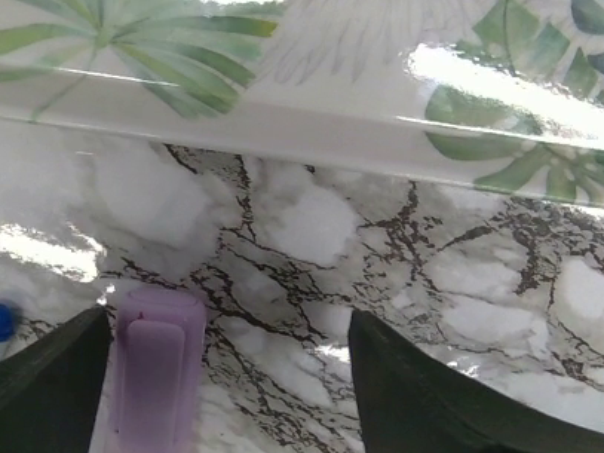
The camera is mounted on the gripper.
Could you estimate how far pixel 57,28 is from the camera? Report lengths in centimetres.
about 13.5 centimetres
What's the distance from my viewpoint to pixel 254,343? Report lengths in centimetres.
about 16.4 centimetres
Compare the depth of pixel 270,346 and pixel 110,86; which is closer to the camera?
pixel 110,86
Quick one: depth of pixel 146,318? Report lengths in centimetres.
about 14.8 centimetres
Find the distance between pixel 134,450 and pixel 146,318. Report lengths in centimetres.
about 4.0 centimetres
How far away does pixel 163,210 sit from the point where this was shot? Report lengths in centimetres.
about 15.3 centimetres
